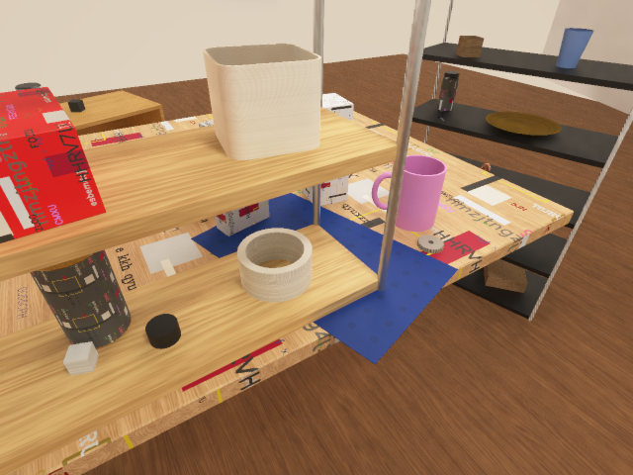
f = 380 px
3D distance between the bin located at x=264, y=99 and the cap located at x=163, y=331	26.7 centimeters.
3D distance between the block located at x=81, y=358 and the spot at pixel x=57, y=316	5.0 centimeters.
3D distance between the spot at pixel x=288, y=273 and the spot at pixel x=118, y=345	20.6 centimeters.
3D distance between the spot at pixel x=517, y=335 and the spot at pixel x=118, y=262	144.6 centimeters.
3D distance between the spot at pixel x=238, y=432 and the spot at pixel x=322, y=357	37.8 centimeters.
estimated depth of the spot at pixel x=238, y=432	115.1 centimeters.
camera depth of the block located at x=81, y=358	38.1 centimeters.
